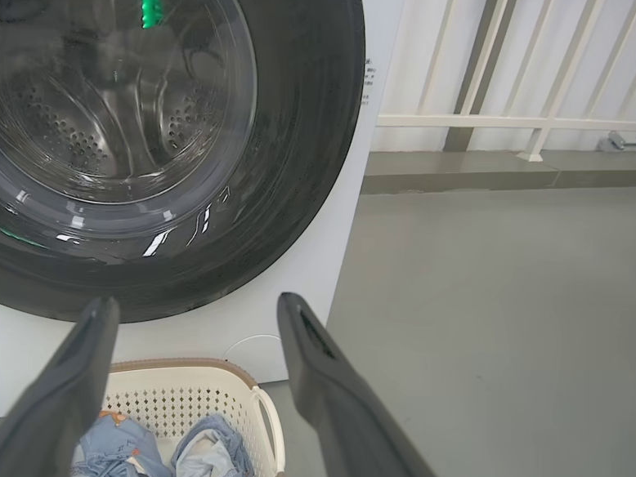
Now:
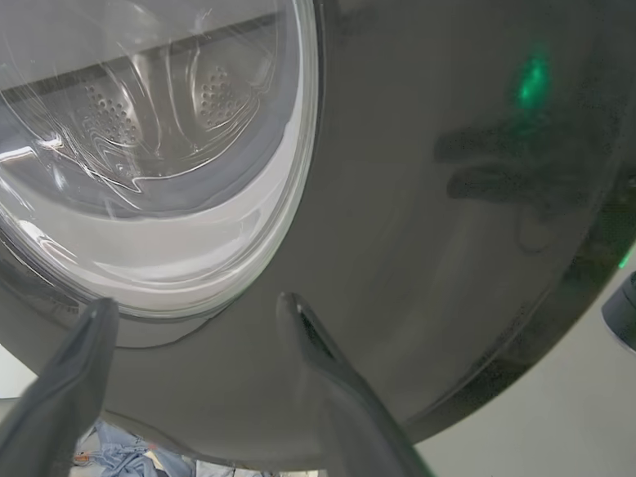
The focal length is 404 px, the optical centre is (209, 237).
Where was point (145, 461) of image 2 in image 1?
[128, 467]
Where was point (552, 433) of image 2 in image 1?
[503, 420]
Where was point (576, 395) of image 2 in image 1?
[525, 385]
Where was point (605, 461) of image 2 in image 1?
[553, 443]
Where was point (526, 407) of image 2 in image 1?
[479, 398]
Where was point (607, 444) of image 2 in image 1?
[554, 428]
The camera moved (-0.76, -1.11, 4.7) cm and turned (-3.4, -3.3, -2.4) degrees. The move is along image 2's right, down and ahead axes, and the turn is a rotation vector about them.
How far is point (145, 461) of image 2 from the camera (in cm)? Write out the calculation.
Same point in image 1: (128, 467)
Lens distortion: small
With the camera's turn undone = (128, 467) rotated by (3.4, 3.3, 2.4) degrees = (145, 431)
Disparity in y = 431 - 461 = -30 px
Pixels from centre = 431 - 237 = 194 px
Depth = (focal length × move down - pixels from centre × move ahead) / disparity = (404 × (-1.11) - 194 × 4.7) / (-30) = (-448.44 - 911.8) / (-30) = -1360.24 / (-30) = 45.3 cm
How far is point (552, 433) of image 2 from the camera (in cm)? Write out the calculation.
Same point in image 1: (503, 420)
Lens distortion: too large to triangulate
Depth ≈ 55.6 cm
